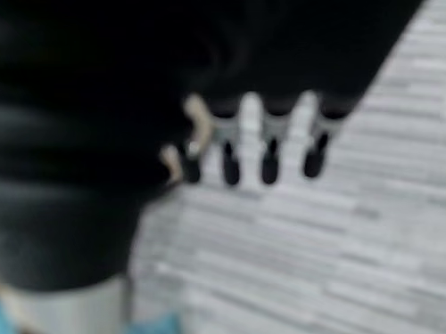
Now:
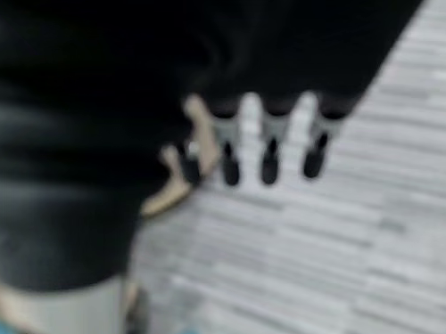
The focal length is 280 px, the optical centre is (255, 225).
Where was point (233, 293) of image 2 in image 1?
[212, 278]
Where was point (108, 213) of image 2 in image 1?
on the gripper
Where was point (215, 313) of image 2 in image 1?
[195, 297]
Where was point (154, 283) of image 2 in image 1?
[141, 271]
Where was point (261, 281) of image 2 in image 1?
[239, 267]
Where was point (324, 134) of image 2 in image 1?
on the gripper
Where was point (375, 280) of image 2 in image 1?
[346, 264]
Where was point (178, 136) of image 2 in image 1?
on the gripper
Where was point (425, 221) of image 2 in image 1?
[399, 206]
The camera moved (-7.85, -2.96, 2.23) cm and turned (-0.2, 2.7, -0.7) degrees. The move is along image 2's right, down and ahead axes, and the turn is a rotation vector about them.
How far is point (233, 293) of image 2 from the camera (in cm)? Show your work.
Match in image 1: (212, 278)
Lens distortion: small
Without the rotation = (212, 278) rotated by (0.2, -2.7, 0.7) degrees = (198, 277)
Shift in x = 198 - 233 = -35 px
Pixels from centre = 198 - 255 = -57 px
Depth = (focal length × move right - pixels from centre × move ahead) / shift = (280 × (-7.85) - (-57) × 2.23) / (-35) = (-2198 - (-127.11)) / (-35) = -2070.89 / (-35) = 59.2 cm
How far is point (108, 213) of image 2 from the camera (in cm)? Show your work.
Match in image 1: it moves with the camera, so can't triangulate
Depth by eye ≈ 6.4 cm
